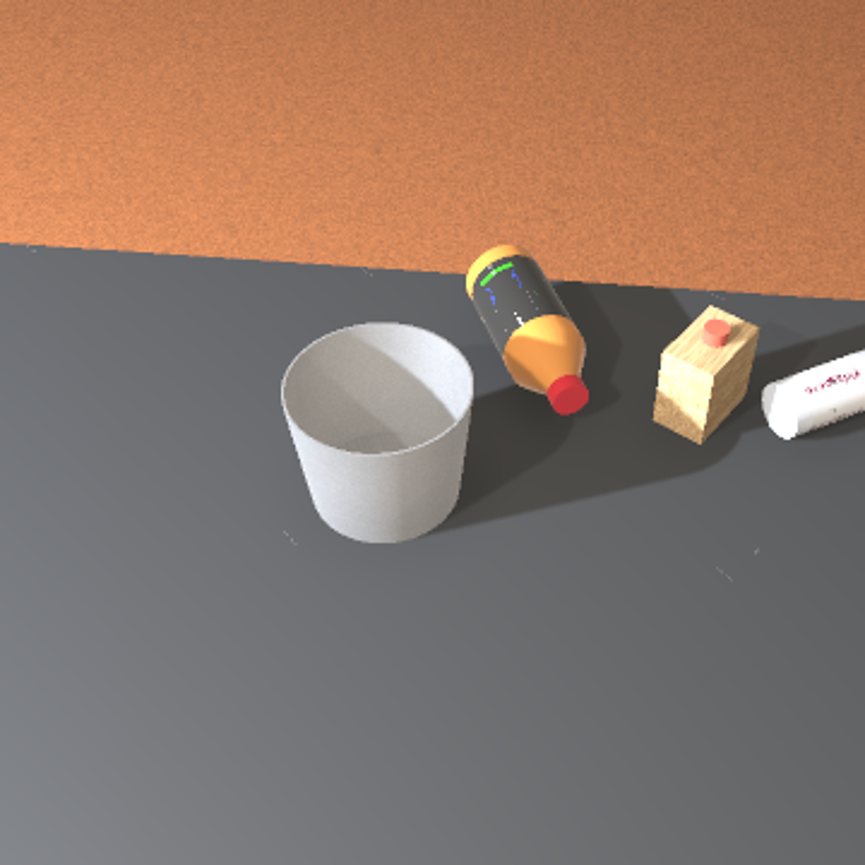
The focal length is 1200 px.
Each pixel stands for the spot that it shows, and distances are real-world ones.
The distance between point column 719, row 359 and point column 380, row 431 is 26.8cm.
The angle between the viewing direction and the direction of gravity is 44 deg.
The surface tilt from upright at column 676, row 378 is 0 deg.
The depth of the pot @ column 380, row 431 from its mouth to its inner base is 10.2cm.
